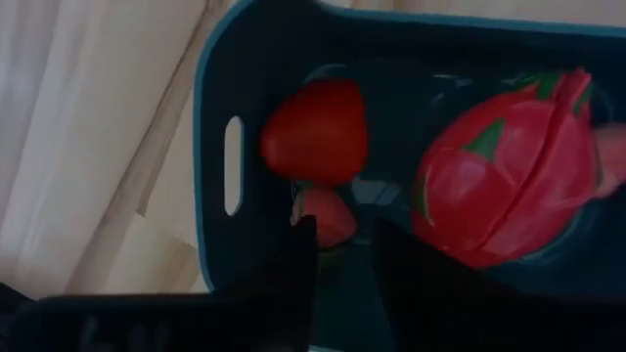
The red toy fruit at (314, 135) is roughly 0.037 m across.
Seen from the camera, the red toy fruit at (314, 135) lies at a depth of 0.109 m.
